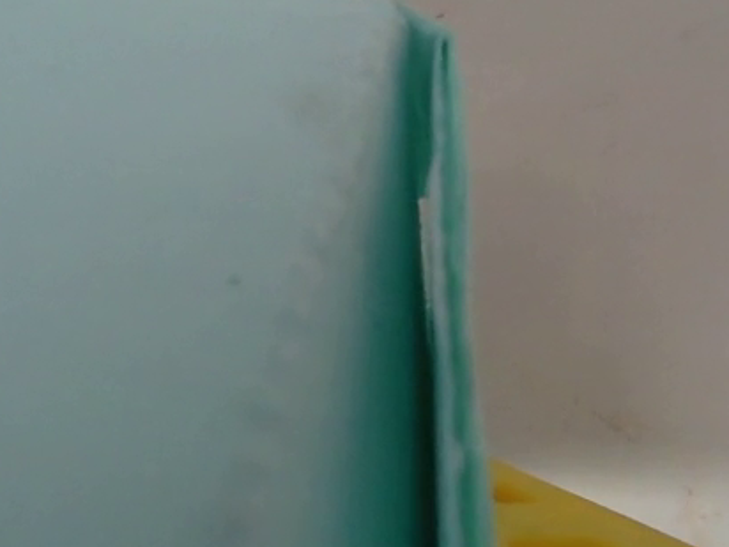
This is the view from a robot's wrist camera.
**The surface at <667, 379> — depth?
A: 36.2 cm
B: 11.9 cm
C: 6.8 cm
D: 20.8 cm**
B

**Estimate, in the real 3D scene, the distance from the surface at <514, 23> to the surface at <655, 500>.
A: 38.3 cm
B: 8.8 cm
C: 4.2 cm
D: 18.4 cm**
B

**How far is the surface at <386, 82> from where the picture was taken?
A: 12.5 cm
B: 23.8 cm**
A

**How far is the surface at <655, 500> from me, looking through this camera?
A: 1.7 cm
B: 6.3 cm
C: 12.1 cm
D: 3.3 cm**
C

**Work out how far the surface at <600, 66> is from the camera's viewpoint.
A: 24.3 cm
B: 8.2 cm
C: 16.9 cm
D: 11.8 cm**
D

